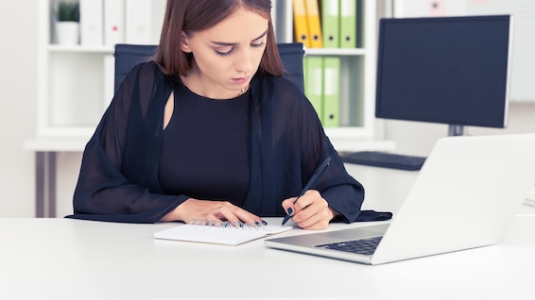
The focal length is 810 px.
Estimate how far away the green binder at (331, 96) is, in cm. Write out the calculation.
Endpoints: (332, 56), (330, 127)
Real size ≈ 30.1 cm
Size in pixels = √((332 - 330)² + (127 - 56)²) = 71 px
Depth = focal length × real size / size in pixels = 810 × 30.1 / 71 = 343.4 cm
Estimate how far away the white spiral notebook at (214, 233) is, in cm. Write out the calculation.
Endpoints: (154, 233), (280, 233)
Real size ≈ 20.6 cm
Size in pixels = 280 - 154 = 126 px
Depth = focal length × real size / size in pixels = 810 × 20.6 / 126 = 132.4 cm
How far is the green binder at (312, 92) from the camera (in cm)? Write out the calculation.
Endpoints: (320, 56), (320, 120)
Real size ≈ 26.7 cm
Size in pixels = 120 - 56 = 64 px
Depth = focal length × real size / size in pixels = 810 × 26.7 / 64 = 337.9 cm
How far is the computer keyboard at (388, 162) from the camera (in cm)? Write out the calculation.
Endpoints: (340, 154), (422, 164)
Real size ≈ 26.8 cm
Size in pixels = √((422 - 340)² + (164 - 154)²) = 83 px
Depth = focal length × real size / size in pixels = 810 × 26.8 / 83 = 261.5 cm
